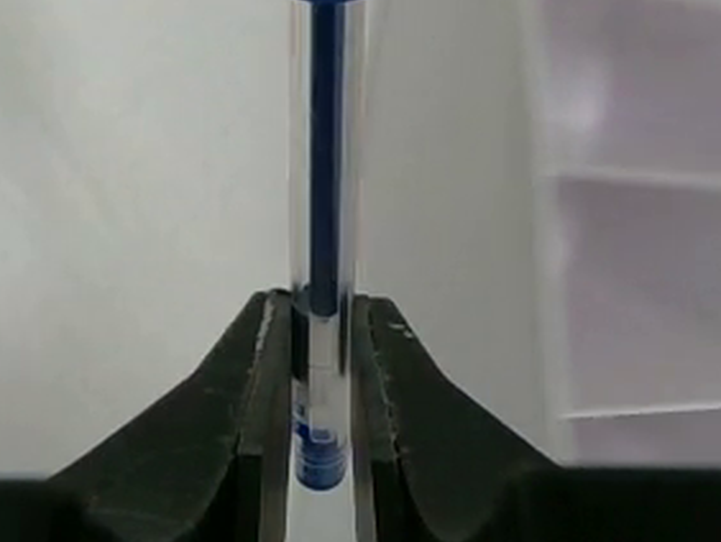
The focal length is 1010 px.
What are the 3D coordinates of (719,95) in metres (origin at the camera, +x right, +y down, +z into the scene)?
(0.131, -0.064, 0.369)

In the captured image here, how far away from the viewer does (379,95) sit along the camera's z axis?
0.992ft

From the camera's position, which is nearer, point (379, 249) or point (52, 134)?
point (52, 134)

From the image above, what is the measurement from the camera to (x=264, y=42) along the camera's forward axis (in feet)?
0.94

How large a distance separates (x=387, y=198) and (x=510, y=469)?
0.783 feet

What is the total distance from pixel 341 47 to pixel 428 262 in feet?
0.74

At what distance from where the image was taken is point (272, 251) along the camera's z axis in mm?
310

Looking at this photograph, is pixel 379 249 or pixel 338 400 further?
pixel 379 249

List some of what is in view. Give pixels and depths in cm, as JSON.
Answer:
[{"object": "white table", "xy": [24, 336], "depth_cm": 28.1}]

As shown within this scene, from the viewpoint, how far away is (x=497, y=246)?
1.130 ft

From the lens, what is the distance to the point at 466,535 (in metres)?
0.04

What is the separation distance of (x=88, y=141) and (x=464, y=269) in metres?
0.13

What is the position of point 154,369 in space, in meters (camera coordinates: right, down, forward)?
(-0.062, 0.029, 0.304)

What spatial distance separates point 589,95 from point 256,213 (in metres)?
0.12

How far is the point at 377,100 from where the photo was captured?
303 mm

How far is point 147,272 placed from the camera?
29.2 cm

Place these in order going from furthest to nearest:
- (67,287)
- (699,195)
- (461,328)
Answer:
(699,195)
(461,328)
(67,287)

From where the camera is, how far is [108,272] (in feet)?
0.94
